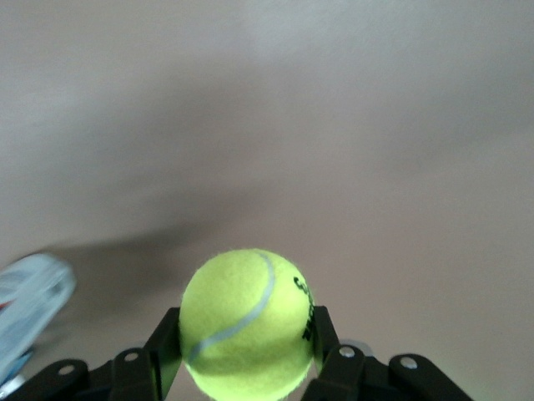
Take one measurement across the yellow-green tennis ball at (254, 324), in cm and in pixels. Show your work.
True size ≈ 5.5 cm
Edge pixels: (179, 324), (312, 324)
Size in the image = 312 − 179 = 133 px
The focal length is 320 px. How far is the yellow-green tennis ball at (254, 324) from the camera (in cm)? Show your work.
Depth = focal length × true size / size in the image = 320 × 5.5 / 133 = 13.2 cm
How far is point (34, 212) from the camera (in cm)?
35.8
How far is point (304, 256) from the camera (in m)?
0.391
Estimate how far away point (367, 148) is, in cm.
33.5
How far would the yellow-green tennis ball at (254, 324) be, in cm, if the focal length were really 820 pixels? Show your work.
Depth = focal length × true size / size in the image = 820 × 5.5 / 133 = 33.9 cm
